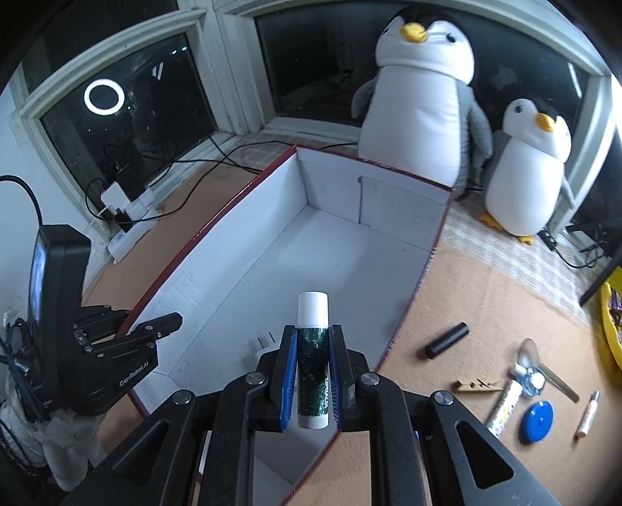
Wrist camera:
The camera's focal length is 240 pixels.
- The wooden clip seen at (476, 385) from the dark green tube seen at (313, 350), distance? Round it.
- 20 centimetres
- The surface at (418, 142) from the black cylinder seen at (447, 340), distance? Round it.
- 24 centimetres
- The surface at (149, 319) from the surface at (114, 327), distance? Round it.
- 4 centimetres
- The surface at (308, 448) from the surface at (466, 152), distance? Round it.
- 41 centimetres
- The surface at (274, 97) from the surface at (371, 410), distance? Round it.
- 65 centimetres
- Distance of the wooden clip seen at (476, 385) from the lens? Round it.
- 18 centimetres
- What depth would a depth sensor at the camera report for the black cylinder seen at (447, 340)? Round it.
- 21 centimetres
